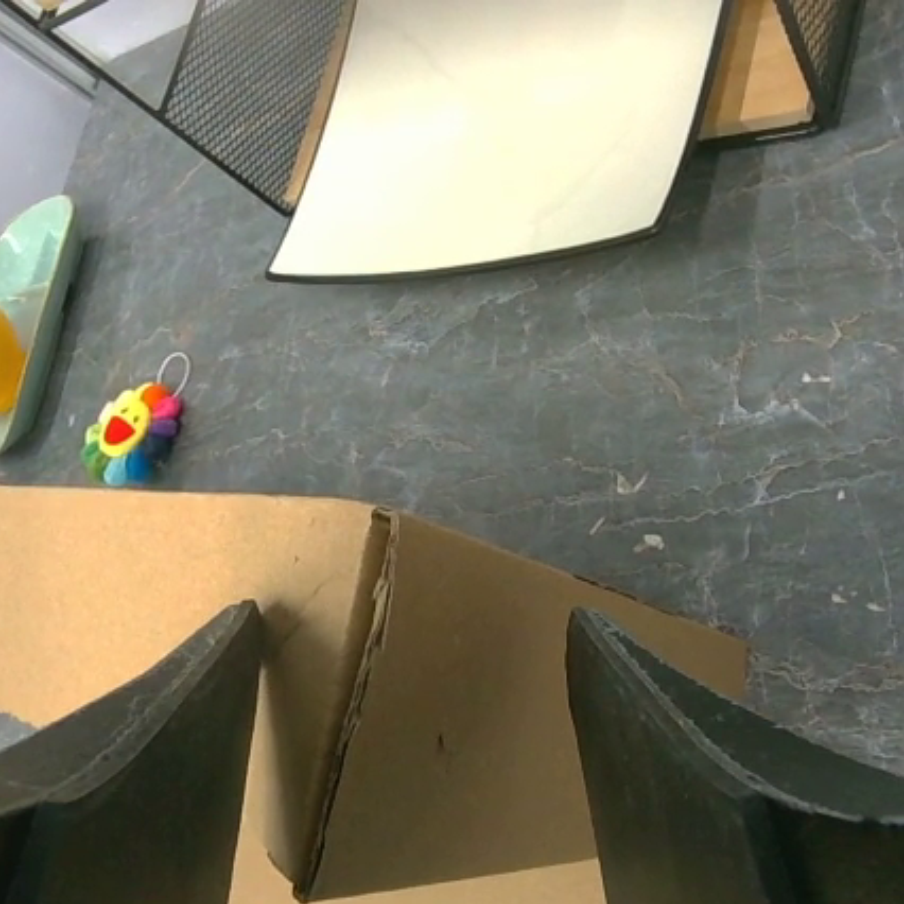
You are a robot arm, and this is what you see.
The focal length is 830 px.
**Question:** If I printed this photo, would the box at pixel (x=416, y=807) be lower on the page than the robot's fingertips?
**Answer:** yes

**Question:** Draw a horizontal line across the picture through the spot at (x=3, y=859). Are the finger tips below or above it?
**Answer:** above

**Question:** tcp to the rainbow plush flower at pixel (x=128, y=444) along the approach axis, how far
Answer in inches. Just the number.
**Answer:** 10.7

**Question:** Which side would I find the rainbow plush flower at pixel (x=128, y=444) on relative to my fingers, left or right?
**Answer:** left

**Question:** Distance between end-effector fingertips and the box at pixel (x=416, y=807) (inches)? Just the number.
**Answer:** 1.2

